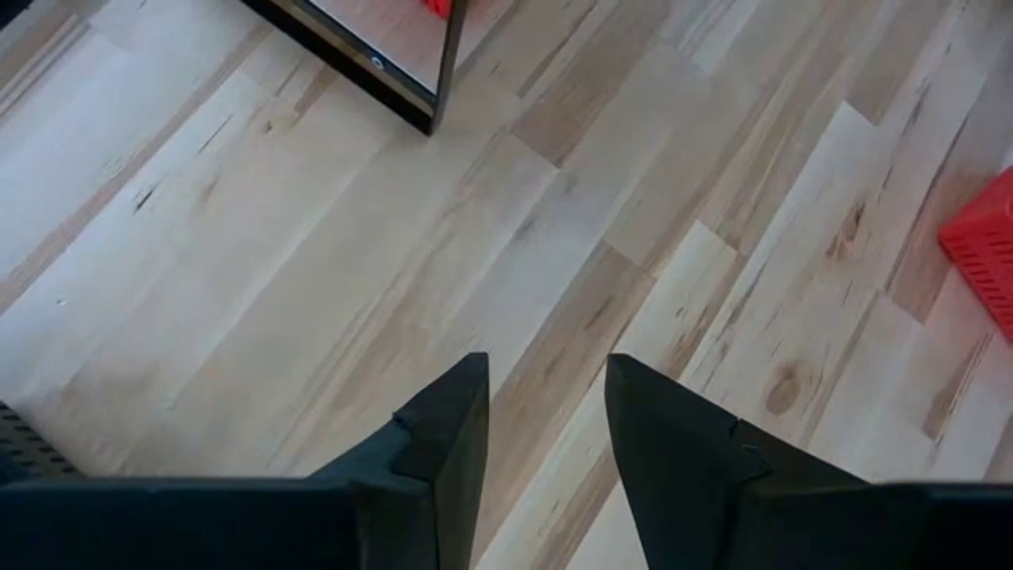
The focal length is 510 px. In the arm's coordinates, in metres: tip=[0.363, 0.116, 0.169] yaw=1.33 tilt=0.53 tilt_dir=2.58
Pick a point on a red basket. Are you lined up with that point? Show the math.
Red basket: at (975, 236)
Spot straight below the gripper: (469, 373)
Offset right in the image ≈ 0.331 m
Offset up in the image ≈ 0.086 m
Image right, in the arm's axes = (cos(yaw), sin(yaw)) = (cos(1.33), sin(1.33)) = (0.238, 0.971)
Image up, in the arm's axes = (-sin(yaw), cos(yaw)) = (-0.971, 0.238)
Move = offset right × image right + offset up × image up = 0.331 × (0.238, 0.971) + 0.086 × (-0.971, 0.238) = (-0.005, 0.342) m
Target = tip + move = (0.363, 0.116) + (-0.005, 0.342) = (0.358, 0.458) m
Distance to move = √((-0.005)² + 0.342²) = 0.342 m
Lined up (within 0.02 m)? 0.342 ≥ 0.02, so no
